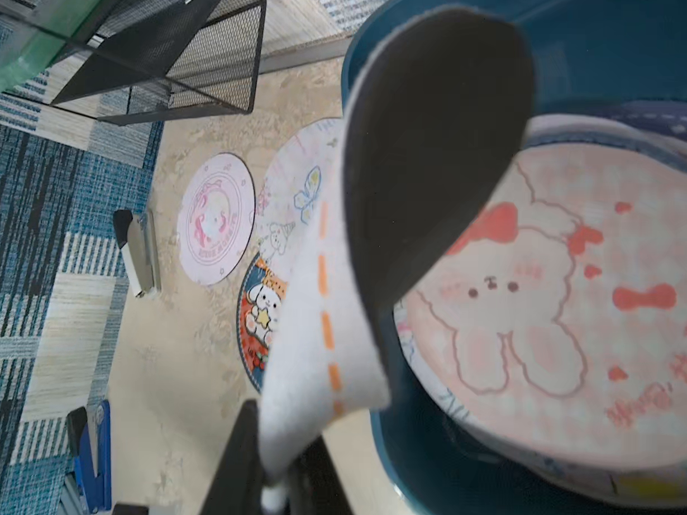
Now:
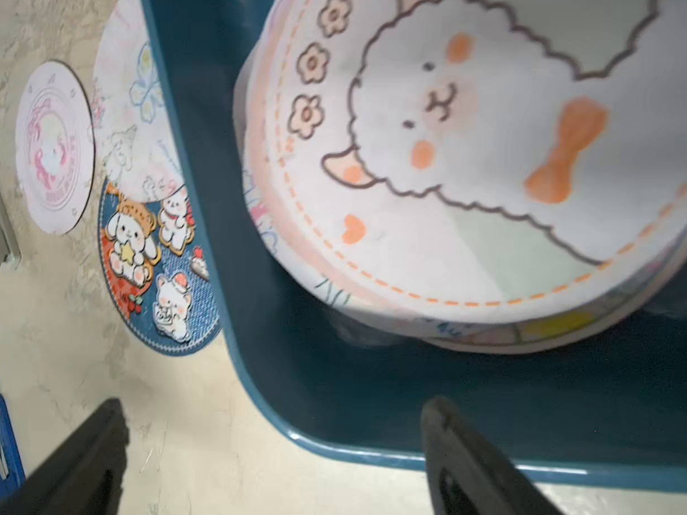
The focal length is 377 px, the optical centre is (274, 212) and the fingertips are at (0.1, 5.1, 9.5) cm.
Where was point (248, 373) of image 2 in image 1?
[387, 451]
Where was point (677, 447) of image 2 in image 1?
out of view
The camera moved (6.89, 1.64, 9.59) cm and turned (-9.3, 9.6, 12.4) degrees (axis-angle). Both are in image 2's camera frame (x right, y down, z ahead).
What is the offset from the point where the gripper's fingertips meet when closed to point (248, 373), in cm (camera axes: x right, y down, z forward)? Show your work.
In image 1: (387, 451)
Lens distortion: small
Without the rotation = (387, 451) rotated by (9.3, -9.6, -12.4) degrees = (352, 346)
Shift in x = 352 − 248 = 104 px
Pixels from centre = 352 − 274 = 78 px
Depth = (focal length × move right − pixels from centre × move ahead) ÷ shift = (377 × 6.89 − 78 × 9.59) ÷ 104 = (2597.53 − 748.02) ÷ 104 = 1849.51 ÷ 104 = 17.8 cm
Right of the camera ≈ -1.2 cm
Down from the camera ≈ 7.1 cm
From the fingertips = (right, down, depth) − fingertips = (-1.2, 7.1, 17.8) − (0.1, 5.1, 9.5) = (-1.3, 2.0, 8.3) cm
Is that point where the fingertips would close? no
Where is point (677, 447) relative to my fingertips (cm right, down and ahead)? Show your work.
In image 1: out of view, so can't triangulate
Depth by eye ≈ 10.5 cm
Right of the camera ≈ 11.3 cm
Down from the camera ≈ 6.1 cm
From the fingertips = (right, down, depth) − fingertips = (11.3, 6.1, 10.5) − (0.1, 5.1, 9.5) = (11.2, 1.0, 1.0) cm
Is that point where the fingertips would close? no
